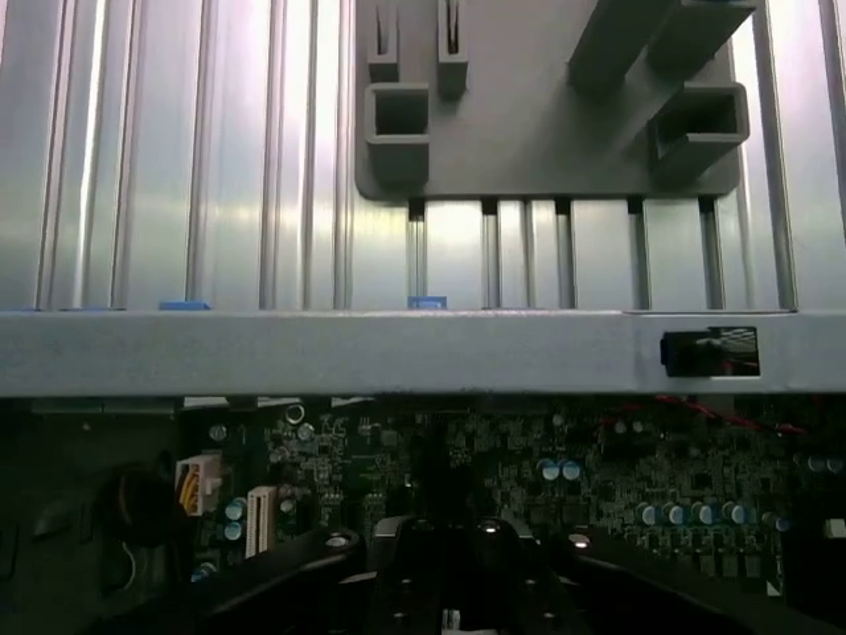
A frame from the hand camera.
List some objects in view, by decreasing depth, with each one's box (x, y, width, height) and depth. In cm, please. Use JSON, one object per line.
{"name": "gray plastic fixture", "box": [438, 0, 31, 101], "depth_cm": 26.7}
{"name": "gray plastic fixture", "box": [366, 0, 33, 83], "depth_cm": 26.6}
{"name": "gray plastic fixture", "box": [648, 0, 108, 78], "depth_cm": 26.4}
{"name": "gray plastic fixture", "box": [648, 83, 102, 106], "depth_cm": 26.3}
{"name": "gray plastic fixture", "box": [365, 83, 65, 102], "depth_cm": 25.5}
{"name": "green circuit board", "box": [184, 398, 662, 199], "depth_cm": 24.4}
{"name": "gray plastic fixture", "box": [570, 0, 108, 89], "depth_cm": 24.2}

